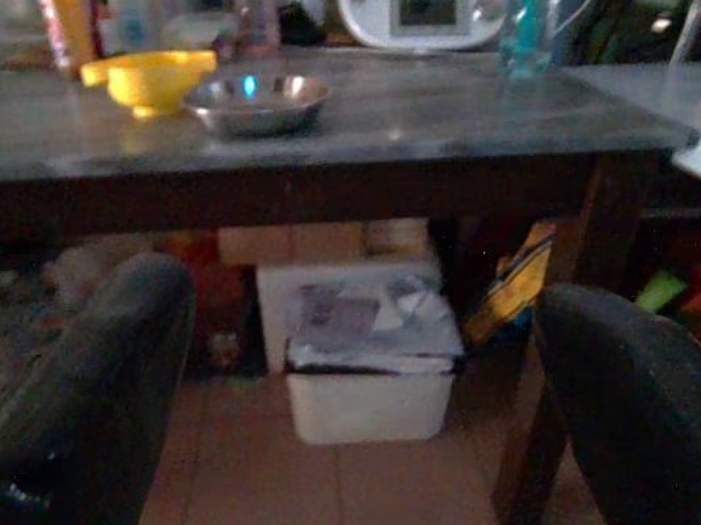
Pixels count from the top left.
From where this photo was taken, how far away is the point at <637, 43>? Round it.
About 90 centimeters from the camera.
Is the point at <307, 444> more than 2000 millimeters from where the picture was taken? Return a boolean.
false
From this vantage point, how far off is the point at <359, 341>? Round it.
It's roughly 94 centimeters from the lens.
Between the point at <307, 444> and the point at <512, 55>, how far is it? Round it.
Somewhere around 80 centimeters.
